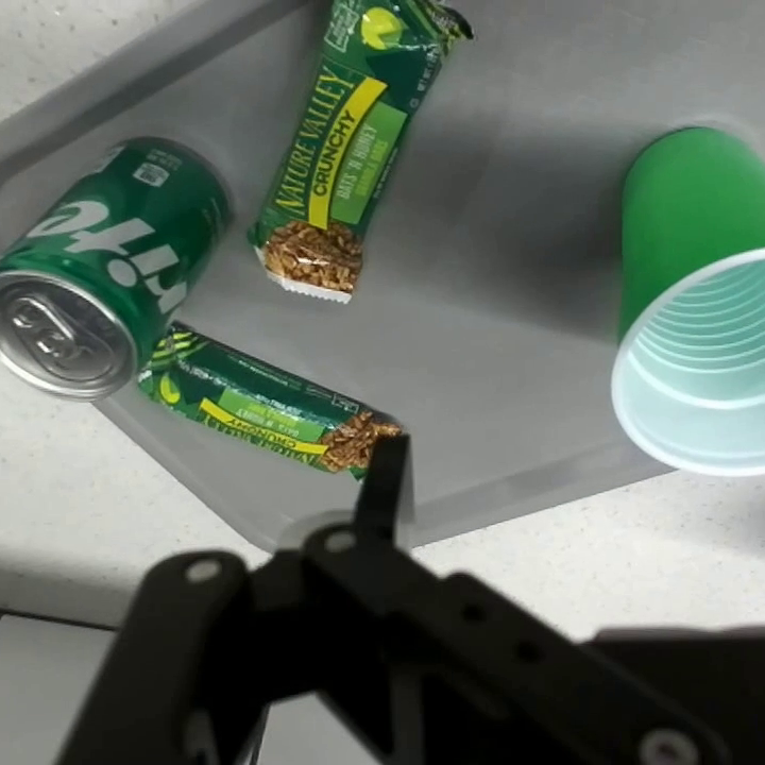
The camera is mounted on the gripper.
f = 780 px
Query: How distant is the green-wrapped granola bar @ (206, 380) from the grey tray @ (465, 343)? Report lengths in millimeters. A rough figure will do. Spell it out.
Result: one hundred twenty-eight millimetres
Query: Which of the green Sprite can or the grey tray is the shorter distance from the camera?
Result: the green Sprite can
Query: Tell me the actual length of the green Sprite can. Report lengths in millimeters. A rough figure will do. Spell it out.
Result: one hundred nine millimetres
